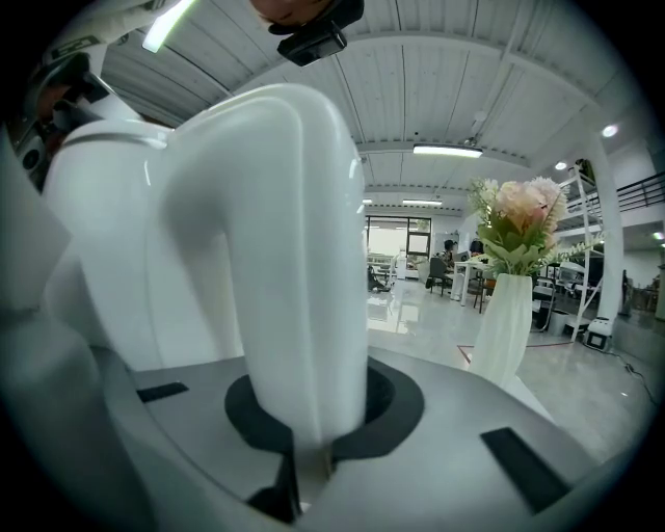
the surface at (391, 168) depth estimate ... 305 cm.
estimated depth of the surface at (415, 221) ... 464 cm.
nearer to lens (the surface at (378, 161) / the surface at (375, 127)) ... The surface at (375, 127).
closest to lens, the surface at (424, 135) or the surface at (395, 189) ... The surface at (424, 135).
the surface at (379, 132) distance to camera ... 211 cm.
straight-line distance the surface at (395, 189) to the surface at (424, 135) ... 186 cm.
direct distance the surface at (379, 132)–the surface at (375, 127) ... 13 cm.
